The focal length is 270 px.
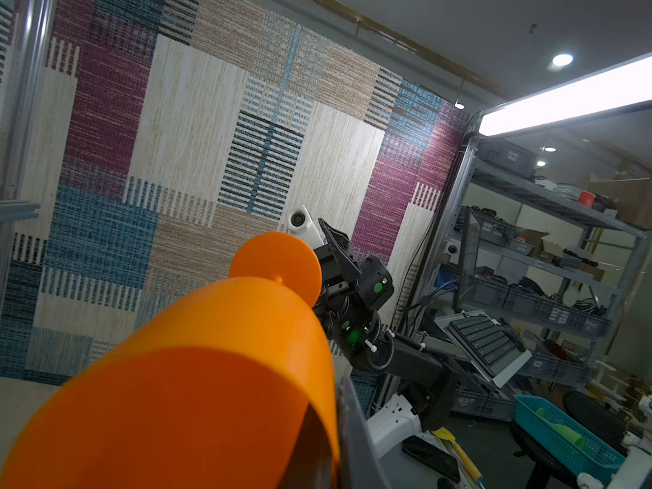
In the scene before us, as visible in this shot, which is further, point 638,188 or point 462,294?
point 638,188

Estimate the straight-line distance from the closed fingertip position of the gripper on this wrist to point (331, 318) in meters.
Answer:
0.300

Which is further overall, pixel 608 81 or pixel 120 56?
pixel 120 56

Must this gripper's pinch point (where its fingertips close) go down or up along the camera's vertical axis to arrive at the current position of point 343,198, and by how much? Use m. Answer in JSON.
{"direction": "up", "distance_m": 0.165}

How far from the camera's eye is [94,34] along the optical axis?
1.924 ft

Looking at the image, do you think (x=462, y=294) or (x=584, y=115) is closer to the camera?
(x=584, y=115)

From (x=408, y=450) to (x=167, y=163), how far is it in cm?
97.3

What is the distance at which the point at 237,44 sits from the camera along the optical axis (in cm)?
62.1

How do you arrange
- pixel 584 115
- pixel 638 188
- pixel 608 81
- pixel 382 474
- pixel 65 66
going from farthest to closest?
pixel 638 188 → pixel 65 66 → pixel 584 115 → pixel 608 81 → pixel 382 474

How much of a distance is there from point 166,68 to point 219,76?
112 mm

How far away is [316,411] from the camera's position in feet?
0.217

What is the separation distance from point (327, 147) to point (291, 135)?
0.095 meters

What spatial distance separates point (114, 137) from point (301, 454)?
30.94 inches

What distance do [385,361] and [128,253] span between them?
0.642 meters

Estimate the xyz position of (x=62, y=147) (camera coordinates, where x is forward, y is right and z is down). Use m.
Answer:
(0.620, -0.584, -0.202)

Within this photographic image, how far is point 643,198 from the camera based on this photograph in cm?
224.6

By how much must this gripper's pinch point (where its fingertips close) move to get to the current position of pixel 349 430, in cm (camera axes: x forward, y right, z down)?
(-2.5, 0.4, -0.4)

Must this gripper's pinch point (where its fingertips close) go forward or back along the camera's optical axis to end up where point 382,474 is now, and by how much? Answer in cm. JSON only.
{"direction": "back", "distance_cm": 3.6}

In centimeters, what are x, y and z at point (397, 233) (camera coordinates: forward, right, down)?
(79.1, 20.9, -3.2)

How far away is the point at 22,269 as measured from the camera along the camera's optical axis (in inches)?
25.90

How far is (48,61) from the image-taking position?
585 millimetres

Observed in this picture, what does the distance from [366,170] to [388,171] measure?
0.065 meters

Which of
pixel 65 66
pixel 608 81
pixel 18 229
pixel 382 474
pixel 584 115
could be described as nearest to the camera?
pixel 382 474

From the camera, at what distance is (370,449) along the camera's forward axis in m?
0.065

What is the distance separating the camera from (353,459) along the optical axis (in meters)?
0.063

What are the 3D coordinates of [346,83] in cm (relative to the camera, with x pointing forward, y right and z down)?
(67.2, 5.2, -37.6)

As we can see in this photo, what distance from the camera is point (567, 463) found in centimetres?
107.6
